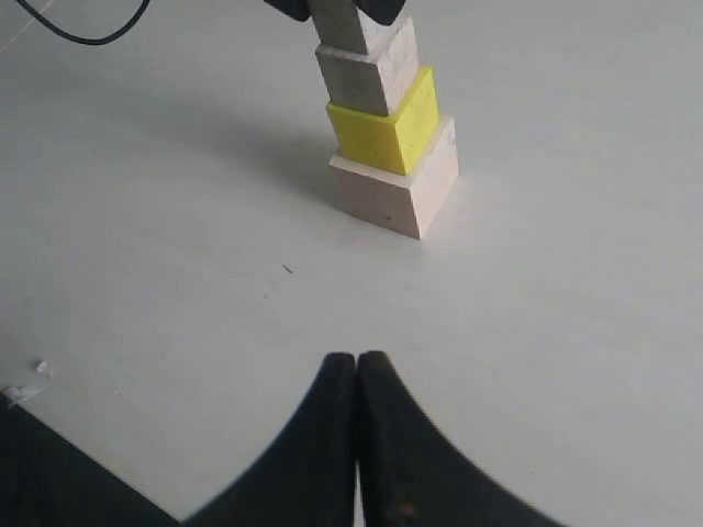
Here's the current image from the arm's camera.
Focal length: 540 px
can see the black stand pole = no
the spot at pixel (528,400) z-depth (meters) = 0.40
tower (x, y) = (395,187)
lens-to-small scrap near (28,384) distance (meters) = 0.51
